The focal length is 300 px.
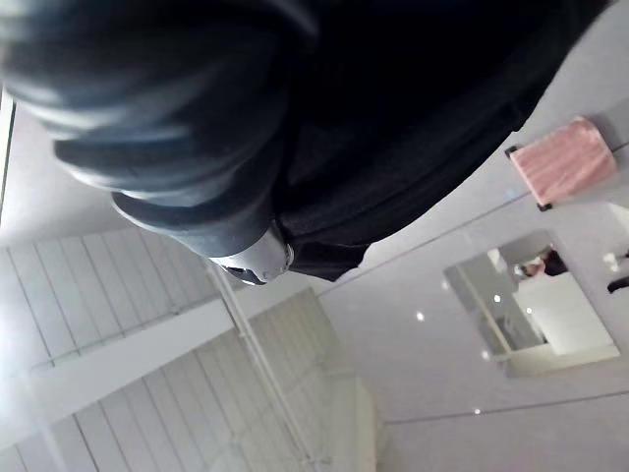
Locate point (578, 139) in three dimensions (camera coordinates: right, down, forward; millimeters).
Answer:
(1352, -536, 1453)

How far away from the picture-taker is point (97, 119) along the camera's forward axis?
0.088 meters

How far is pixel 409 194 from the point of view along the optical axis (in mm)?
122

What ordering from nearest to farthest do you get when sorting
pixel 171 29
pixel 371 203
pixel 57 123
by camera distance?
pixel 171 29, pixel 57 123, pixel 371 203

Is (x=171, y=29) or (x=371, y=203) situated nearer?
(x=171, y=29)

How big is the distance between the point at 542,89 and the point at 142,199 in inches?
10.60

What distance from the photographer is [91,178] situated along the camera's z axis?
11.5 centimetres

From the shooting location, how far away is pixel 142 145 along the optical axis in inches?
3.84

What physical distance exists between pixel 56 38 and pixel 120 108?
28mm

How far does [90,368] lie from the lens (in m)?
1.761

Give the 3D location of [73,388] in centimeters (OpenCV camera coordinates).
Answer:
(-132.5, 80.7, 167.8)

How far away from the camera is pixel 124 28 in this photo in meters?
0.062

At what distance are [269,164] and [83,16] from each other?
7.3 cm

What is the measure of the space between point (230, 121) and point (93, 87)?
0.120 ft

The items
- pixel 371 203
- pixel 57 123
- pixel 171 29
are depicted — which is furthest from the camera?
pixel 371 203

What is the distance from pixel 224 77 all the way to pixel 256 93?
1.8cm

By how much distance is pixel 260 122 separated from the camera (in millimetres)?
101

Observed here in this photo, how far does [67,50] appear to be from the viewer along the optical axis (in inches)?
2.53

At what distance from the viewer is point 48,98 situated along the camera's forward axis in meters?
0.081

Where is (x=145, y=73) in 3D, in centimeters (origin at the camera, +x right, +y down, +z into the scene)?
(-3.6, -3.9, 6.7)

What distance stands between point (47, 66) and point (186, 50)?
34 mm

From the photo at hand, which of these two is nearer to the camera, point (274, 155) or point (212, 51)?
point (212, 51)

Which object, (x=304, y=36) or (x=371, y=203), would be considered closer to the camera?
(x=304, y=36)
